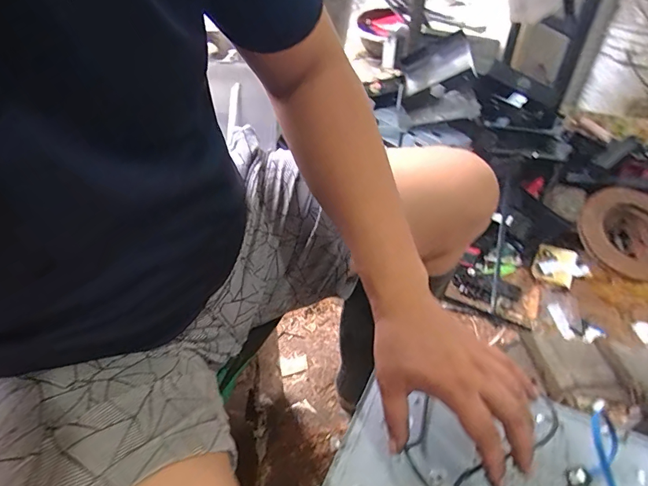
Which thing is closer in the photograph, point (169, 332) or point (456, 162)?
point (169, 332)

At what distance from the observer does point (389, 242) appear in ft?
1.128

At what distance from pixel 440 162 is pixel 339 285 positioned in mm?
196

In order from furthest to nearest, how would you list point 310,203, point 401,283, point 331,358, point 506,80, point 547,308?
point 506,80
point 547,308
point 331,358
point 310,203
point 401,283

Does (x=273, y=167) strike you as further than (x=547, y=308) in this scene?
No

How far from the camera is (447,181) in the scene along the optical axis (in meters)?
0.520

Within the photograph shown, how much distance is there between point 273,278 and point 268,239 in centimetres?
4.7

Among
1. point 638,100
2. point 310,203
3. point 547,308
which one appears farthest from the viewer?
point 638,100

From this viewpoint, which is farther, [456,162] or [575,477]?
[456,162]

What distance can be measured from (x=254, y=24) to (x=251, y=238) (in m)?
0.210

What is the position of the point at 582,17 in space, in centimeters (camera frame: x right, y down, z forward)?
(69.6, -60.9, 116.5)

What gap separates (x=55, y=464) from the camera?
0.230 meters

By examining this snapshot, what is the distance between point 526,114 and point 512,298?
1.800ft

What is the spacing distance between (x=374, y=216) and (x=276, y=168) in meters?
0.178

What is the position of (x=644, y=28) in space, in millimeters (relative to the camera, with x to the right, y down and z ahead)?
(1011, -679, 1376)

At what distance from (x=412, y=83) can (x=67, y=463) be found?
4.427 ft

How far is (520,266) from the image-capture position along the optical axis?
1098 millimetres

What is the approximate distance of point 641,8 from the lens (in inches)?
53.79

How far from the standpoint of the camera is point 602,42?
4.981 ft

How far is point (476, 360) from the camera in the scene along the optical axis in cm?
32.7

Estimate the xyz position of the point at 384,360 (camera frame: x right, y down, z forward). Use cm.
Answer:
(4.8, 9.5, 34.3)

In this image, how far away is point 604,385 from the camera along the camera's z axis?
1.445 ft

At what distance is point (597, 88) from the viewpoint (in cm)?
160.5
